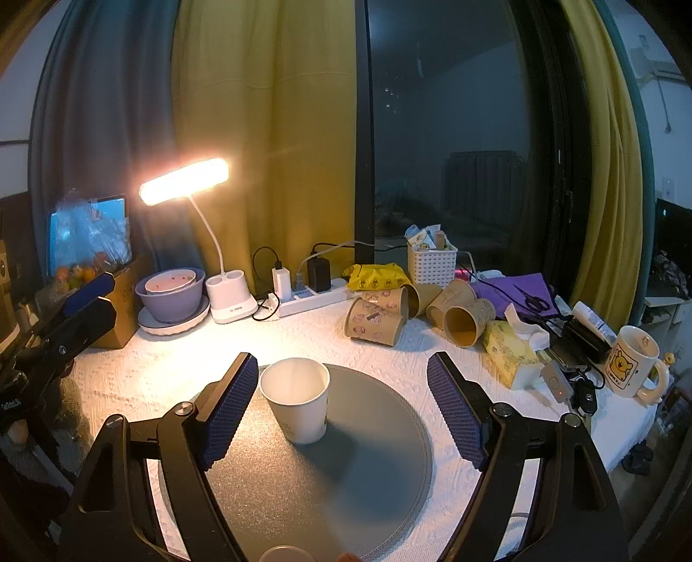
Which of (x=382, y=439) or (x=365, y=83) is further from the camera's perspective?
(x=365, y=83)

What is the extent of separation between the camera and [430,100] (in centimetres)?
64.8

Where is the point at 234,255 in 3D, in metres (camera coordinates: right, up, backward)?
(-0.238, 0.064, -0.547)

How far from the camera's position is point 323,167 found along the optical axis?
1.713ft

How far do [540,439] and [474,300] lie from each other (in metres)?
0.429

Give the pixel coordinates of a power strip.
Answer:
(311,298)

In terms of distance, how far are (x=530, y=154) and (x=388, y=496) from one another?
120.8 centimetres

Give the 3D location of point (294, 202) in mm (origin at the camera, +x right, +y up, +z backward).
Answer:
(-104, 173, -539)

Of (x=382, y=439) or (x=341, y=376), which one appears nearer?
(x=382, y=439)

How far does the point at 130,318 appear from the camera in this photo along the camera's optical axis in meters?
0.433

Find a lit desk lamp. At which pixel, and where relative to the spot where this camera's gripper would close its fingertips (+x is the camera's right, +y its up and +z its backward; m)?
(186,181), offset (-0.252, 0.201, -0.220)

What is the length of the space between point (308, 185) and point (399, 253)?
29.7 cm

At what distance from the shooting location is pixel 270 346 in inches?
17.53

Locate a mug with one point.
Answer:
(631, 368)

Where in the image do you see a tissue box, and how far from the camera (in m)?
(513,354), 0.316 m

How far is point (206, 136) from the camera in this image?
412 mm

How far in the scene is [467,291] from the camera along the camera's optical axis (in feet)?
1.494

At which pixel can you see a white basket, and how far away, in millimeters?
(431,265), 550 millimeters

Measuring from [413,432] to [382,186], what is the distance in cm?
63.1

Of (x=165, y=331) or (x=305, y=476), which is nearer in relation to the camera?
(x=305, y=476)

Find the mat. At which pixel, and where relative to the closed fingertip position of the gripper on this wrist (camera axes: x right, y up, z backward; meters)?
[347, 475], offset (0.002, -0.159, -0.092)

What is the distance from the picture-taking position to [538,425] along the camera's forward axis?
6.2cm

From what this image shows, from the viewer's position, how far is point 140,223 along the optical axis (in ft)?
1.635
